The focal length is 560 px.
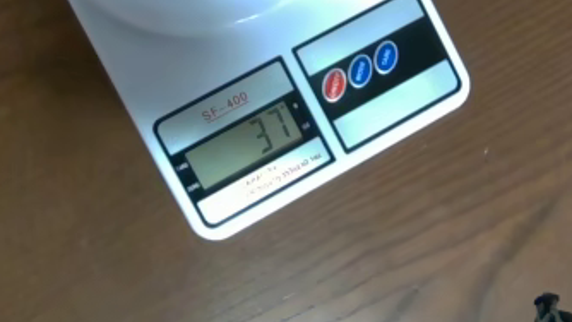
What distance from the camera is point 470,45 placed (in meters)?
0.291

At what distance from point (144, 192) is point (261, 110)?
0.226 ft

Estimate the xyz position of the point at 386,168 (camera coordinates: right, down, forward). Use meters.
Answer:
(0.050, 0.004, 0.280)

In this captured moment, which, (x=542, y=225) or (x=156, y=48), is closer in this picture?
(x=156, y=48)

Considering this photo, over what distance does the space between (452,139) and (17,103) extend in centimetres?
21.6

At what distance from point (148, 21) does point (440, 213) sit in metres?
0.168

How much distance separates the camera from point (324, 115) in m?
0.261

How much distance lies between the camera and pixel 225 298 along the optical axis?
266 mm

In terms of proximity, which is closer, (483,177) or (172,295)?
(172,295)

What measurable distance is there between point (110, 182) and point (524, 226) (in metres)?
0.207

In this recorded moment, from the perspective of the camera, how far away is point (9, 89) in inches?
10.31

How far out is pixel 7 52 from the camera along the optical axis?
26.3cm

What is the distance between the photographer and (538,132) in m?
0.291

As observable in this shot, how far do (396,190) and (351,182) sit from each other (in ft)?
0.075

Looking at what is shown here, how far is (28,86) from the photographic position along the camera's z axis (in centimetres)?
26.3

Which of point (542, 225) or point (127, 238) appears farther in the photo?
point (542, 225)

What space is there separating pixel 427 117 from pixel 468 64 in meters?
0.044

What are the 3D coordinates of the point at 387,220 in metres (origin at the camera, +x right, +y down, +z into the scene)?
(0.050, 0.029, 0.278)

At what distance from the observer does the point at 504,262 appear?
283 millimetres

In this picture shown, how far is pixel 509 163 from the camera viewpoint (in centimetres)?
28.8

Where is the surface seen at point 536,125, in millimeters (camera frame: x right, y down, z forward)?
(130, -18, 291)
